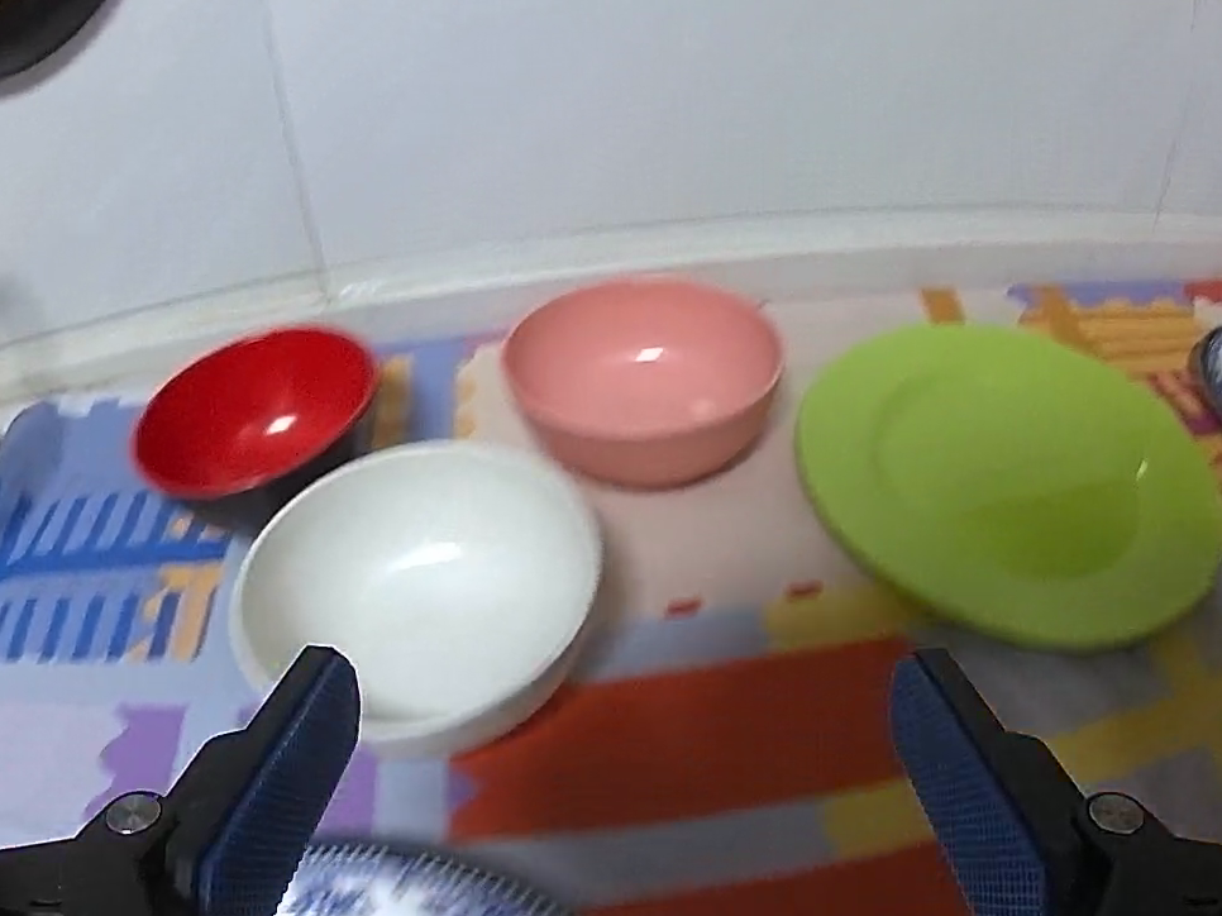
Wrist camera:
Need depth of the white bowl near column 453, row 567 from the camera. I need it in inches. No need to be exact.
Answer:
I'd say 11 in.
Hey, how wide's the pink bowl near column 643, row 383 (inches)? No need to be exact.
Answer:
5 in
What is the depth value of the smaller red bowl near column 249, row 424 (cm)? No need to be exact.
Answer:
That's 35 cm.
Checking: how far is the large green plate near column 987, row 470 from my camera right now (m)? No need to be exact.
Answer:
Looks like 0.33 m.
